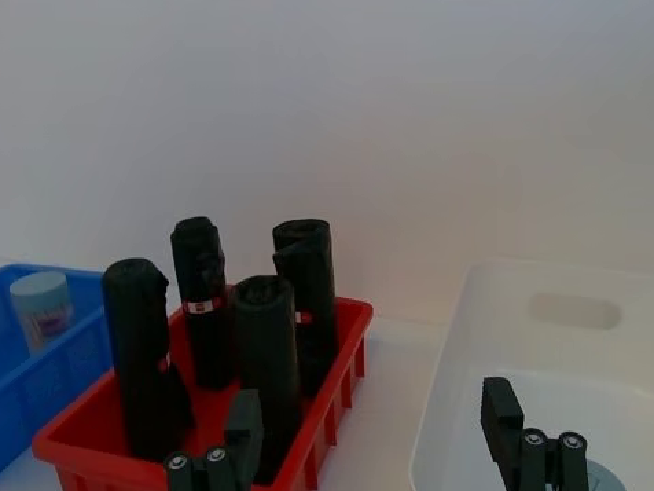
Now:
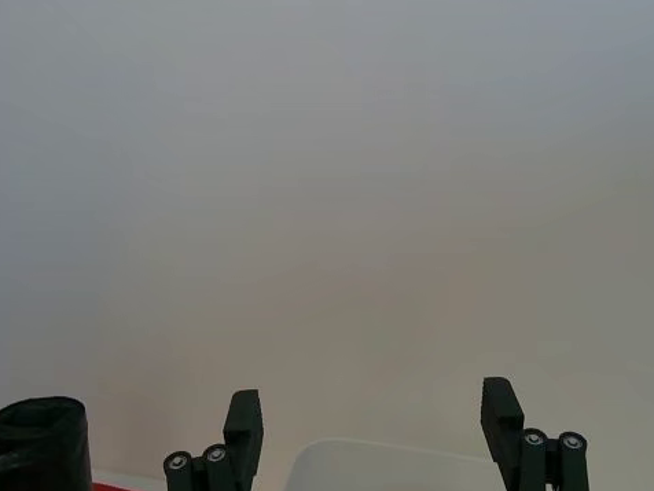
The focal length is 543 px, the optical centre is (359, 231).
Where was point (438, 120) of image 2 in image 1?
[572, 6]
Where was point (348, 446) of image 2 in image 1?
[505, 265]
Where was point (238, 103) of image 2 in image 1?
[410, 12]
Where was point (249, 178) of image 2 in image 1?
[420, 70]
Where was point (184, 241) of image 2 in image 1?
[372, 125]
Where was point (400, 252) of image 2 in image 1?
[541, 119]
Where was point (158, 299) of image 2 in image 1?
[353, 171]
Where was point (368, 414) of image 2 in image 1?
[517, 255]
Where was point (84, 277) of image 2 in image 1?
[299, 159]
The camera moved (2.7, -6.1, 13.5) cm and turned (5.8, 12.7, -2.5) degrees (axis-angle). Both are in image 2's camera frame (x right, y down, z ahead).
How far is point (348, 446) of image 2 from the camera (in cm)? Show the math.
In image 1: (505, 265)
Lens distortion: small
Without the rotation = (505, 265) rotated by (-5.8, -12.7, 2.5) degrees = (379, 322)
Shift in y = 322 - 446 = -124 px
Pixels from centre = 322 - 231 = 91 px
Depth = (focal length * move down - pixels from centre * move ahead) / shift = (543 * (-6.1) - 91 * 13.5) / (-124) = (-3312.3 - 1228.5) / (-124) = -4540.8 / (-124) = 36.6 cm
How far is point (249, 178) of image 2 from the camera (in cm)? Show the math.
In image 1: (420, 70)
Lens distortion: small
Without the rotation = (420, 70) rotated by (-5.8, -12.7, 2.5) degrees = (305, 129)
Shift in x = 305 - 249 = 56 px
Pixels from centre = 305 - 359 = -54 px
Depth = (focal length * move right - pixels from centre * move ahead) / shift = (543 * 2.7 - (-54) * 13.5) / 56 = (1466.1 - (-729)) / 56 = 2195.1 / 56 = 39.2 cm
